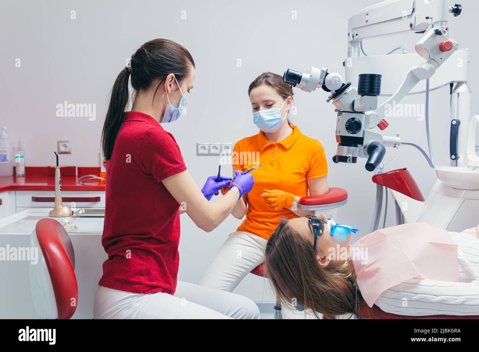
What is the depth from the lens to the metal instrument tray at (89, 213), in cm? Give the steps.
Edge pixels: (73, 212), (104, 212)
True size across the line of sight ≈ 12.4 cm
Size in pixels = 104 − 73 = 31 px
Focal length ≈ 390 px
Depth = focal length × true size / size in pixels = 390 × 12.4 / 31 = 156.0 cm
